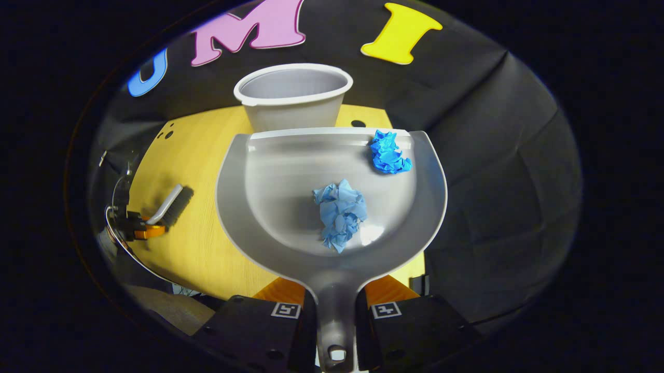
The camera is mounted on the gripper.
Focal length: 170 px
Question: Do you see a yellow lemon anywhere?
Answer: No

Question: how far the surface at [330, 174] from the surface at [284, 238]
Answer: I'd say 8.1 centimetres.

